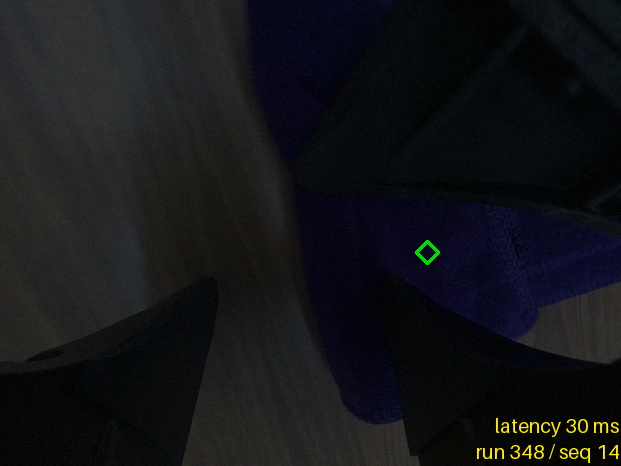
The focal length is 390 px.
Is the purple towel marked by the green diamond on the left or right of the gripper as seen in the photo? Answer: right
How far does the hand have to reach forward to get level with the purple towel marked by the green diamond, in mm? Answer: ~12 mm
